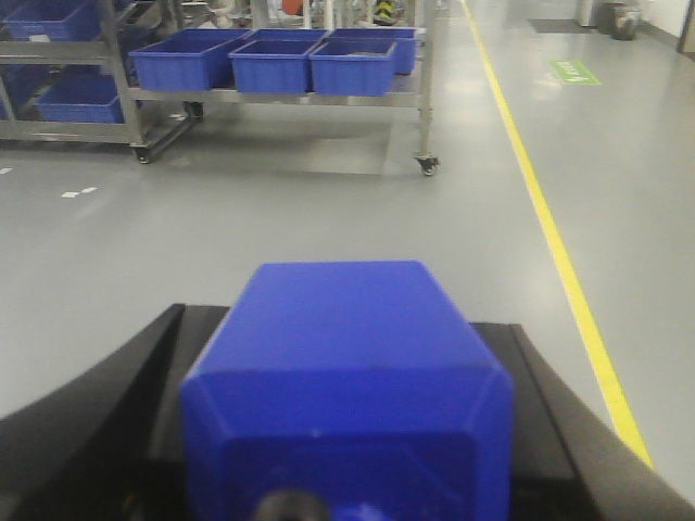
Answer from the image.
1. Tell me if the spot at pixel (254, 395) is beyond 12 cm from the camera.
No
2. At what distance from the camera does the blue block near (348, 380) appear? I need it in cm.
The depth is 7.1 cm.
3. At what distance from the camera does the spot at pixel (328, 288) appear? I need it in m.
It's about 0.099 m away.
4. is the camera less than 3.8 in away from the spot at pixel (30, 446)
Yes
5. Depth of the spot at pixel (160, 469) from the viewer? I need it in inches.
It's roughly 3.1 in from the lens.
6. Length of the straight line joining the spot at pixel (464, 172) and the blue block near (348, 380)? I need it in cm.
I get 263.4 cm.
